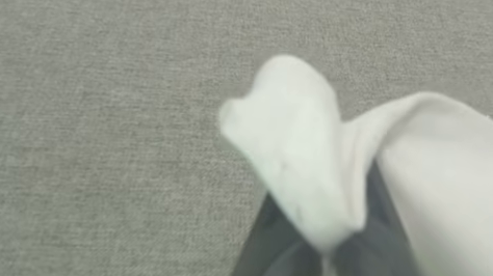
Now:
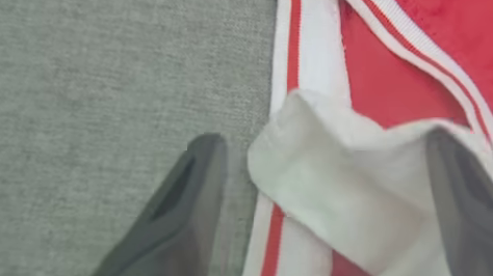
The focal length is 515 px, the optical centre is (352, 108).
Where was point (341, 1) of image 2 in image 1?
moved
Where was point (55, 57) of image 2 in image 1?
out of view
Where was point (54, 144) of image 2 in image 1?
out of view
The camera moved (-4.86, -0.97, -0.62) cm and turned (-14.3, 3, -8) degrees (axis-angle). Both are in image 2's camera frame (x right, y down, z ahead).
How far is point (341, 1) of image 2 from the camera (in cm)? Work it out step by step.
Match in image 1: it moved, so can't triangulate
Depth ≈ 18.6 cm
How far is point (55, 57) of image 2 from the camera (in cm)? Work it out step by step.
Match in image 1: out of view, so can't triangulate
Depth ≈ 14.8 cm
